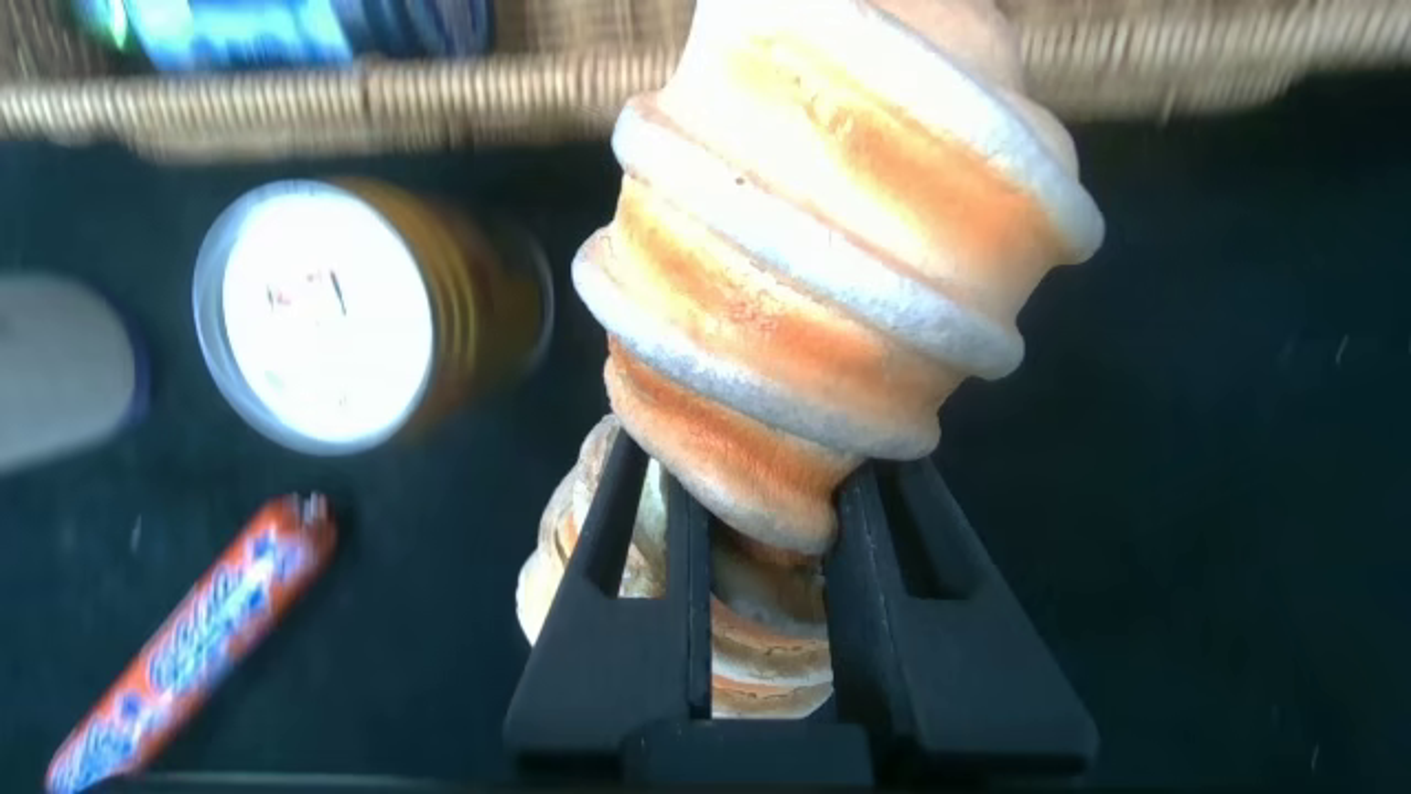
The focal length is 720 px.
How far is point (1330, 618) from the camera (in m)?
0.243
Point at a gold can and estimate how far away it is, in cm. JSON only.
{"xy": [329, 309], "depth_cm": 16.7}
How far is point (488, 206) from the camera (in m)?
0.242
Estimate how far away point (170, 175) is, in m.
0.250
